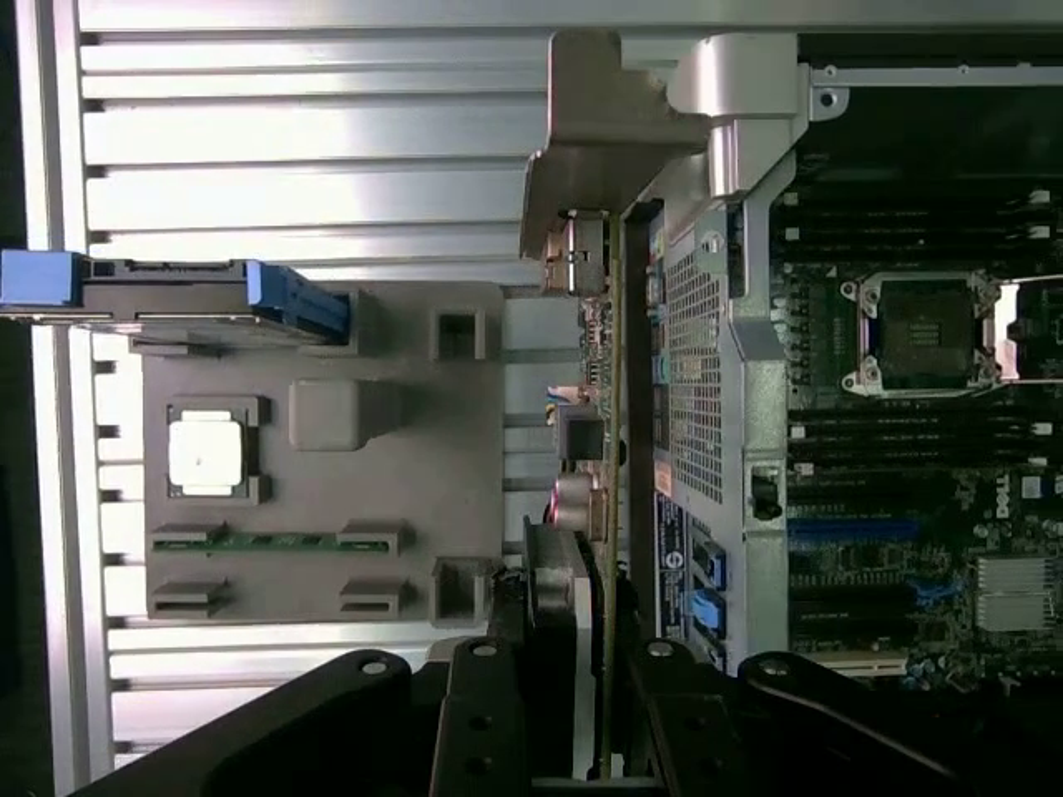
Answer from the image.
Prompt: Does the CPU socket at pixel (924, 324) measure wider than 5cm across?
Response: Yes.

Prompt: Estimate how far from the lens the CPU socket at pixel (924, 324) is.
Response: 38.9cm.

